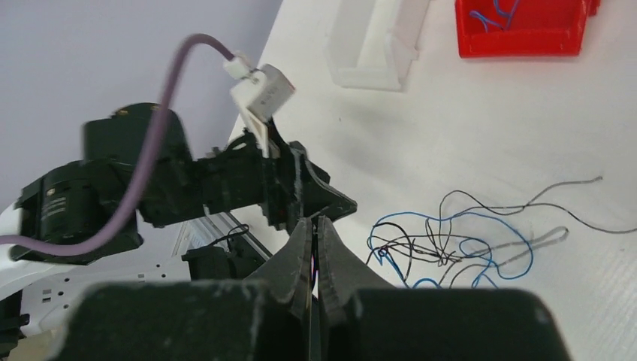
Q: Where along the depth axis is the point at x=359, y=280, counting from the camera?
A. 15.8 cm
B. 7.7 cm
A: B. 7.7 cm
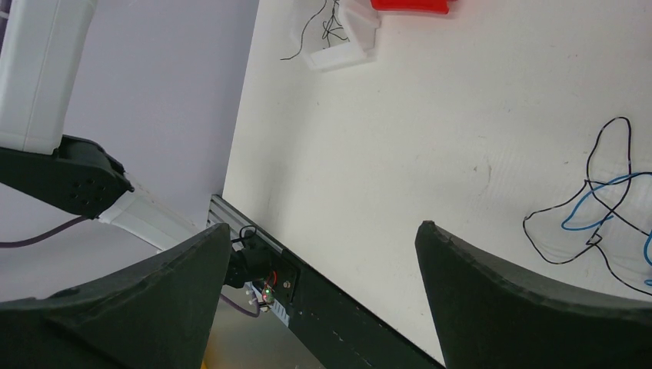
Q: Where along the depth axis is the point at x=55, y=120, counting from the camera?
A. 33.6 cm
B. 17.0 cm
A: A. 33.6 cm
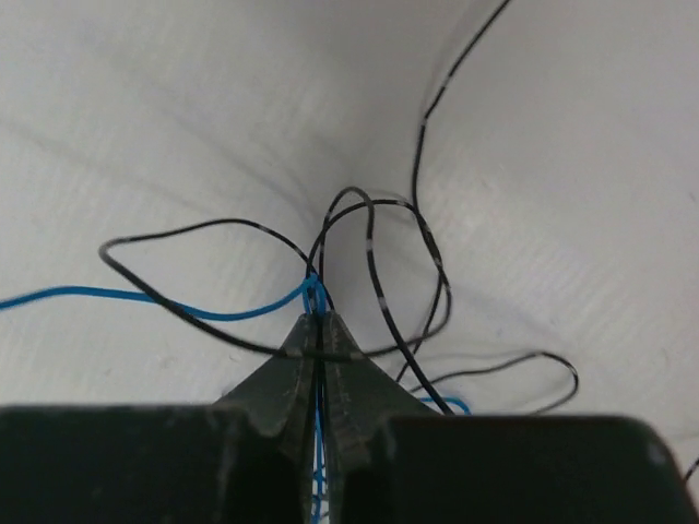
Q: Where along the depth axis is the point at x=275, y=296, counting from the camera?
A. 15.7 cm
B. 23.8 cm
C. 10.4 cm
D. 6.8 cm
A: A. 15.7 cm
